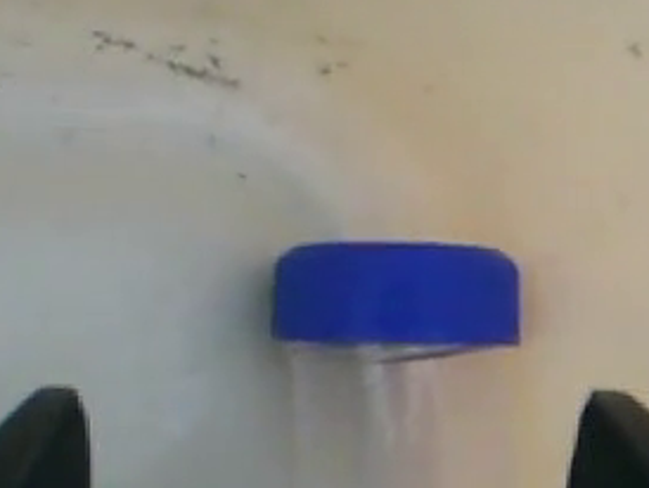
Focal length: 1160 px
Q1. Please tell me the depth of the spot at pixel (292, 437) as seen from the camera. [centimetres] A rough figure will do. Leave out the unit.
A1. 16

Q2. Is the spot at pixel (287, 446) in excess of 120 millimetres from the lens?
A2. yes

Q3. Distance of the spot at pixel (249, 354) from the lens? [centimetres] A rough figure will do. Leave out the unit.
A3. 16

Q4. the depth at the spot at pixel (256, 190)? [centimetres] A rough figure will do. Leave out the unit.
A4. 17

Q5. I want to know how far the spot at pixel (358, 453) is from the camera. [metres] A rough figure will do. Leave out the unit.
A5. 0.17

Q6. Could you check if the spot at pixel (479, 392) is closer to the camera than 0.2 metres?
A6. yes

